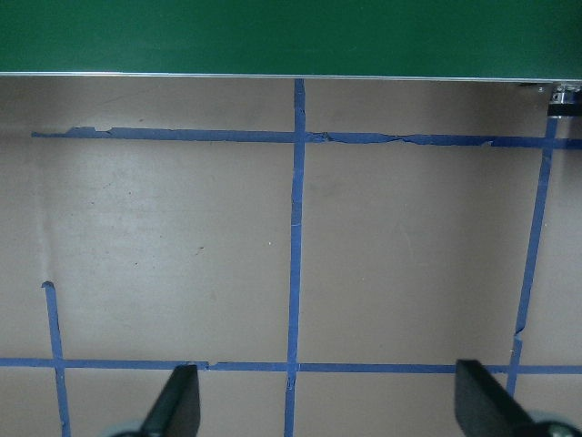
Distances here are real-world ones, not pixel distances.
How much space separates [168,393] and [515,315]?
0.420 meters

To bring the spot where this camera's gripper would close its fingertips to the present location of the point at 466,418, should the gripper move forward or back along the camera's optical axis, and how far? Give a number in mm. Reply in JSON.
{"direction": "back", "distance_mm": 27}

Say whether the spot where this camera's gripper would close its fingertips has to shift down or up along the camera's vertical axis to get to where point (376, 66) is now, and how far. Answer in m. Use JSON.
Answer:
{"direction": "up", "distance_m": 0.171}

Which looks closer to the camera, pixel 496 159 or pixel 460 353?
pixel 496 159

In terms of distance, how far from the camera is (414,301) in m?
0.438

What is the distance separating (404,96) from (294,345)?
0.893ft

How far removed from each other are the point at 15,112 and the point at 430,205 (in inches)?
15.83

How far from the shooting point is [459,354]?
1.481 feet

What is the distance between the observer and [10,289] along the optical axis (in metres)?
0.427

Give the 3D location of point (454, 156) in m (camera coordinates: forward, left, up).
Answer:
(0.405, -0.154, 0.060)

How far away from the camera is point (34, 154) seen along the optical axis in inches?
15.66

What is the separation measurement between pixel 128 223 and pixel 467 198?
0.333m

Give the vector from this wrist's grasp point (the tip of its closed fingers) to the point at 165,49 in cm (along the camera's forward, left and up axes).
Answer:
(15.3, 10.6, 18.3)

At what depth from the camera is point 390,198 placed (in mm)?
413

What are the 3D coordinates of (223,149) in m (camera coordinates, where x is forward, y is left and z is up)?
(0.400, 0.066, 0.065)

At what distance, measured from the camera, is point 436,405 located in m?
0.465

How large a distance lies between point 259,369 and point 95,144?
0.280 meters

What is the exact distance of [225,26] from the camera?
1.018ft

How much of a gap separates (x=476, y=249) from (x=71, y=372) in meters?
0.442

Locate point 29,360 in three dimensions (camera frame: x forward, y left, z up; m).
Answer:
(0.445, 0.279, -0.150)

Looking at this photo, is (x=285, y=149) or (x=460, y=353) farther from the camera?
(x=460, y=353)

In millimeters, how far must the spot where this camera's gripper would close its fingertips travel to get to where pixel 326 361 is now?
307

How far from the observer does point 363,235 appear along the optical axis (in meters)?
0.421

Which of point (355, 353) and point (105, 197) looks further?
point (355, 353)

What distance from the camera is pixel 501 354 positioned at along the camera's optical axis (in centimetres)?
45.2
